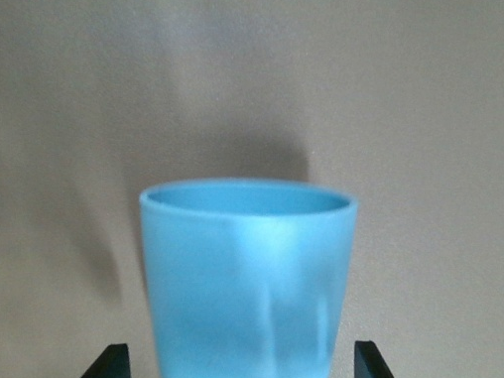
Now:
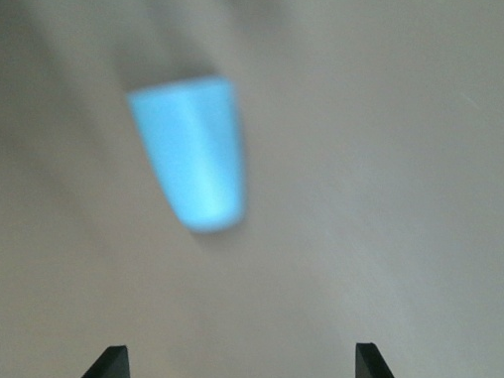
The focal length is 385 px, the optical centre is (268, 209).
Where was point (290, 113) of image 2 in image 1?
[425, 251]
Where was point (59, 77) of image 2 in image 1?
[33, 95]
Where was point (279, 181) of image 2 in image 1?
hidden
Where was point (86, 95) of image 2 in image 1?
[81, 141]
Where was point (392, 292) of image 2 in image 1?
out of view
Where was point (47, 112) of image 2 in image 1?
out of view
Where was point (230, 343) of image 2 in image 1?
out of view
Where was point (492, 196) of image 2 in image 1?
out of view
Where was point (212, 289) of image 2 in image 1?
out of view
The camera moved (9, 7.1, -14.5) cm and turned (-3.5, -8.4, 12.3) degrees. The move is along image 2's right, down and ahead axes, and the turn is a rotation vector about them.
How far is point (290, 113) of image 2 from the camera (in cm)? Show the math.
Same point in image 1: (425, 251)
Lens distortion: small
Corrected for the turn = (425, 251) rotated by (3.5, 8.4, -12.3) degrees = (498, 187)
Parallax in x = 498 - 290 = 208 px
Pixels from centre = 498 - 268 = 230 px
Depth = (focal length · move right - pixels from centre · move ahead) / parallax = (385 · 9 - 230 · (-14.5)) / 208 = (3465 - (-3335)) / 208 = 6800 / 208 = 32.7 cm
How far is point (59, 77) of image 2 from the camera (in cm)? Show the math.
Same point in image 1: (33, 95)
Lens distortion: small
Corrected for the turn = (33, 95) rotated by (3.5, 8.4, -12.3) degrees = (82, 123)
Parallax in y = 123 - 77 = 46 px
Pixels from centre = 123 - 209 = -86 px
Depth = (focal length · move down - pixels from centre · move ahead) / parallax = (385 · 7.1 - (-86) · (-14.5)) / 46 = (2733.5 - 1247) / 46 = 1486.5 / 46 = 32.3 cm
